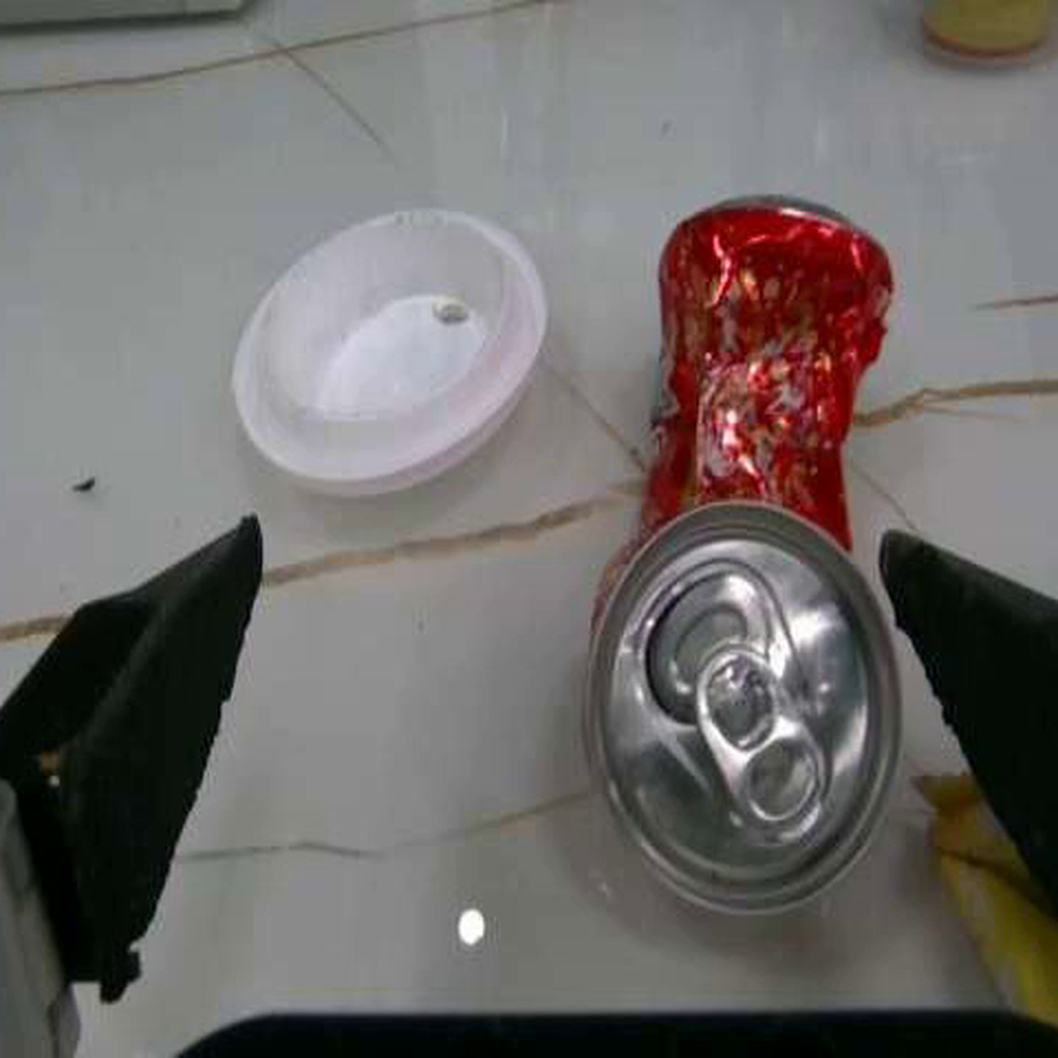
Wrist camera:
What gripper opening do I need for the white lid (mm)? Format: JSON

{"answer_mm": 93}

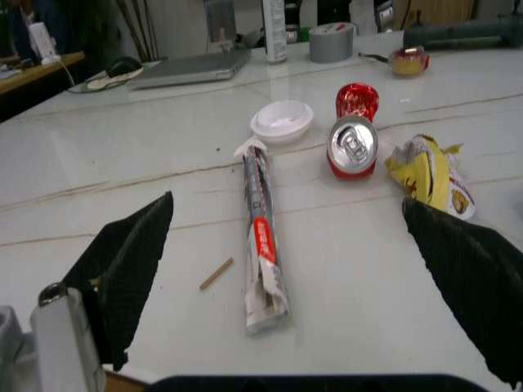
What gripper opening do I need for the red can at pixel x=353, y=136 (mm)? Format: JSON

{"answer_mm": 48}

